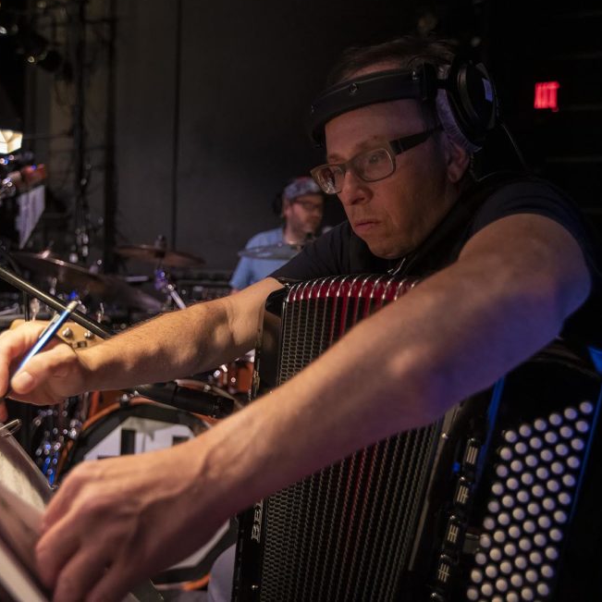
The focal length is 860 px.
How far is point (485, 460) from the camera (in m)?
1.005
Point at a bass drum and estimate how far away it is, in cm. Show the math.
Location: (147, 438)
Edges: (114, 405), (208, 577)
Apparent span = √((208 − 114)² + (577 − 405)²) = 196 px
Real span ≈ 47.9 cm
Distance = focal length × real span / apparent span = 860 × 47.9 / 196 = 210.2 cm
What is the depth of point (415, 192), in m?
1.270
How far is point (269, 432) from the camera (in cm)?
77.9
